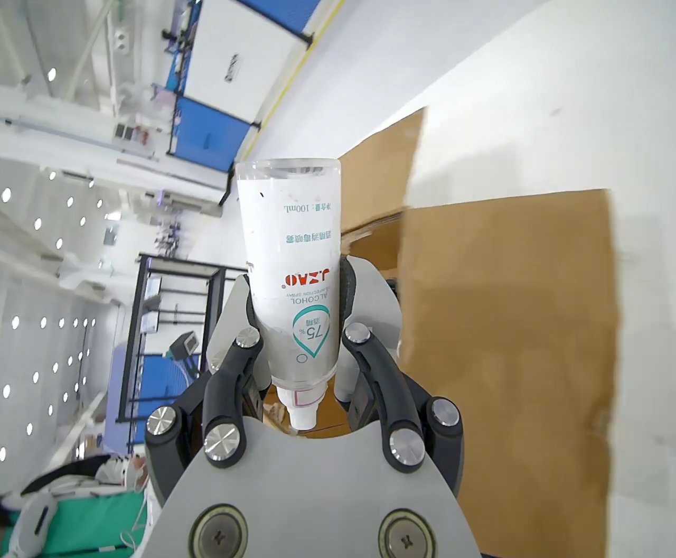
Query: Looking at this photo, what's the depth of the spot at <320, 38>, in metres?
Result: 2.39m.
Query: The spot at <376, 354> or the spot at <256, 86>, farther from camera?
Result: The spot at <256, 86>.
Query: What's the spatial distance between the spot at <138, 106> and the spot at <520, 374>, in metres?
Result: 5.20m.
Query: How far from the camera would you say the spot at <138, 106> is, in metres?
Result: 3.64m.
